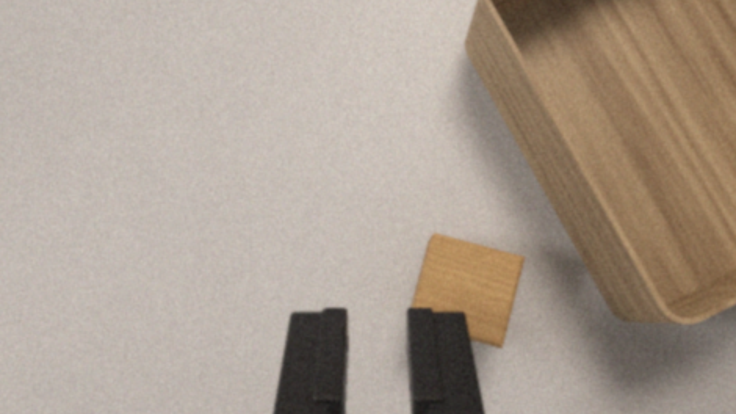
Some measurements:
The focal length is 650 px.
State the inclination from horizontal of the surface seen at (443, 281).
0°.

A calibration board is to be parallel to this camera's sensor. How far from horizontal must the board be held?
10°.

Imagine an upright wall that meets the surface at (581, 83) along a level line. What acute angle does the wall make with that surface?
90°.

